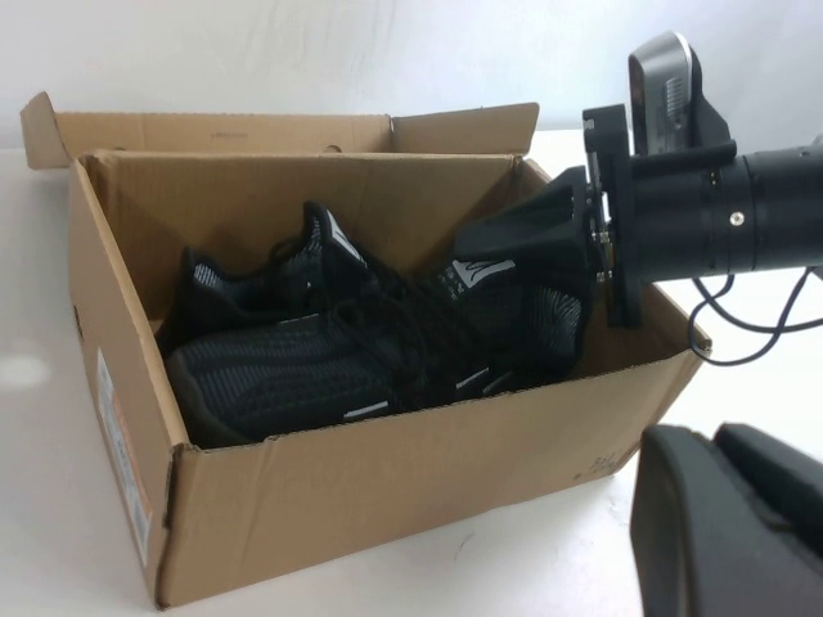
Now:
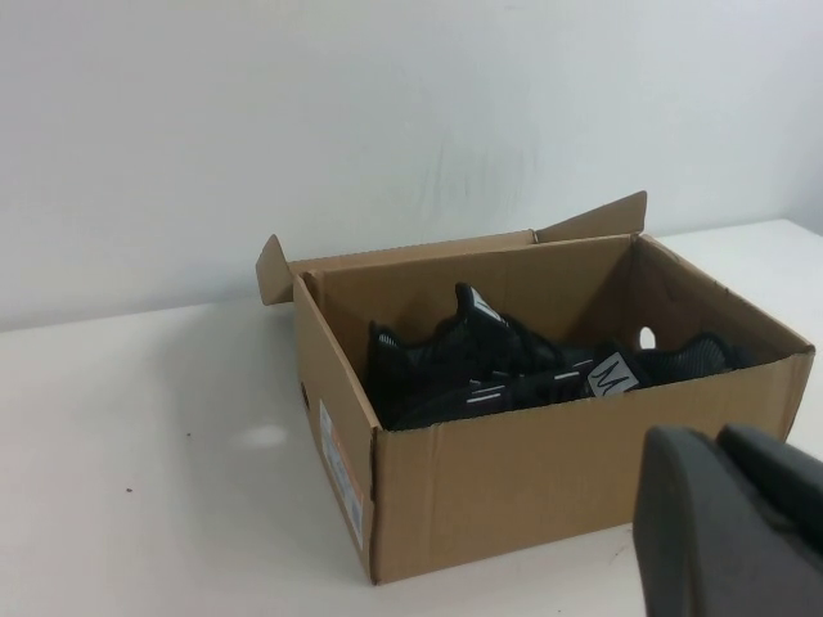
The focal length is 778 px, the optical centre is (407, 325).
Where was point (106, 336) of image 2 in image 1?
out of view
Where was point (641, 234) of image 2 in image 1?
[525, 158]
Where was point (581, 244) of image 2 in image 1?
[458, 161]
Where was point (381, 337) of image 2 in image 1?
[197, 269]
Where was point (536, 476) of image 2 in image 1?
[388, 484]
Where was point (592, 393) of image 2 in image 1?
[465, 379]
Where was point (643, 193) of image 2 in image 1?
[533, 105]
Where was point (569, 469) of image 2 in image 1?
[427, 475]
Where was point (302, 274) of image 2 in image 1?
[85, 159]
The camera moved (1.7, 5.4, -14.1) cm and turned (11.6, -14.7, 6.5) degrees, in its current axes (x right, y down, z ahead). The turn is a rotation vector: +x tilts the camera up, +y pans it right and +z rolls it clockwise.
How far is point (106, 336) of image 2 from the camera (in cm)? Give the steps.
Match in image 1: out of view, so can't triangulate
Depth ≈ 76.1 cm
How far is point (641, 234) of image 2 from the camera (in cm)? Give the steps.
Match in image 1: (525, 158)
Lens distortion: small
Corrected for the turn = (525, 158) rotated by (-11.6, 14.7, -6.5) degrees = (724, 288)
Parallax in x = 724 - 641 = 83 px
Pixels from centre = 724 - 407 = 317 px
Depth = (focal length · move right - pixels from centre · move ahead) / parallax = (778 · 1.7 - 317 · (-14.1)) / 83 = (1322.6 - (-4469.7)) / 83 = 5792.3 / 83 = 69.8 cm
